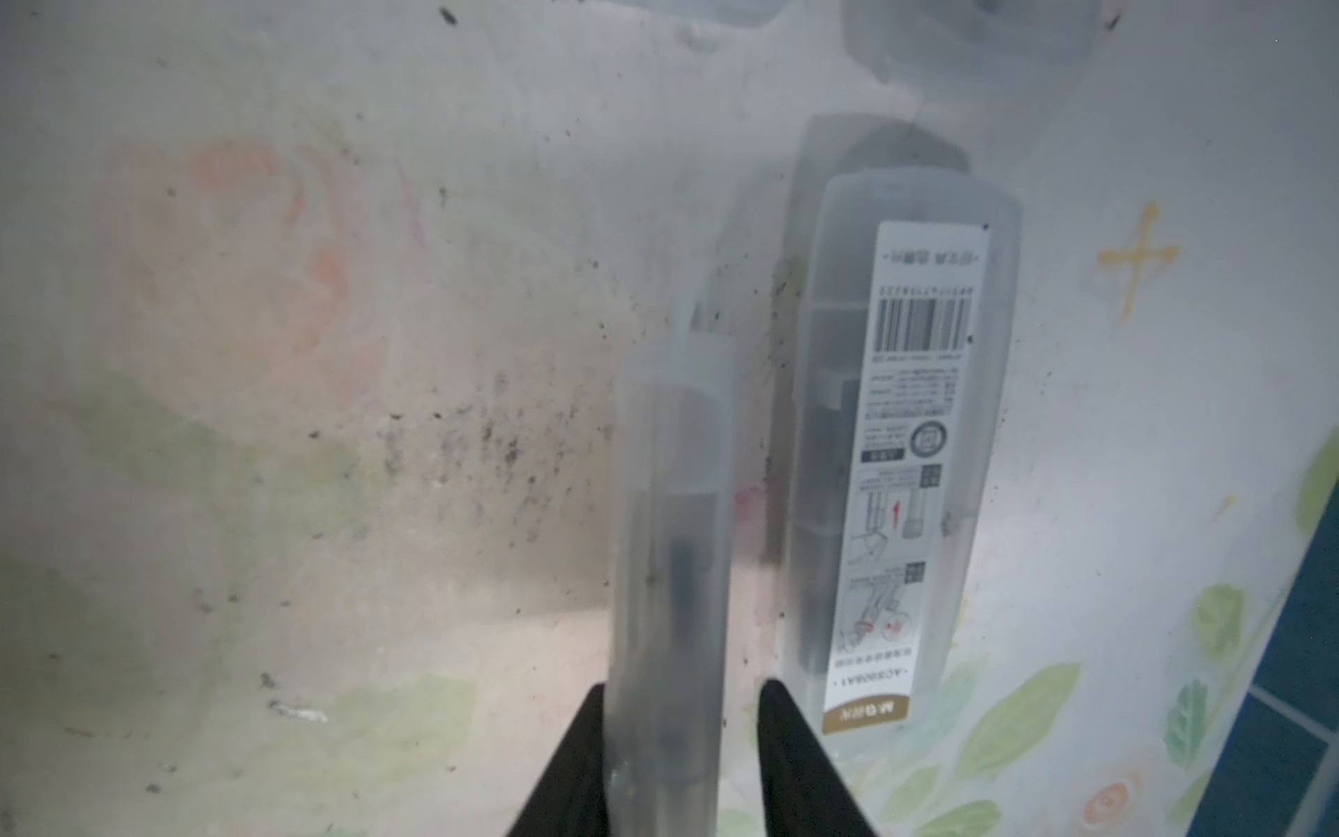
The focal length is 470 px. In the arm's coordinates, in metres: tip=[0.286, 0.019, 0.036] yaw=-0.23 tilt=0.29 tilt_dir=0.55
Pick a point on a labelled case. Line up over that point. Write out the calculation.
Labelled case: at (905, 448)
Spot straight below the gripper: (656, 618)
Gap right in the picture ~ 0.050 m
Gap up in the picture ~ 0.046 m
Picture right, in the arm's axes = (cos(yaw), sin(yaw)) = (cos(-0.23), sin(-0.23)) = (0.974, -0.228)
Picture up, in the arm's axes = (-sin(yaw), cos(yaw)) = (0.228, 0.974)
Move = gap right * picture right + gap up * picture up = 0.050 * (0.974, -0.228) + 0.046 * (0.228, 0.974) = (0.059, 0.033) m
Goal = tip + move = (0.286, 0.019) + (0.059, 0.033) = (0.345, 0.052) m
Distance to move = sqrt(0.059**2 + 0.033**2) = 0.068 m
Lined up to begin with (within 0.02 m)? 0.068 >= 0.02, so no
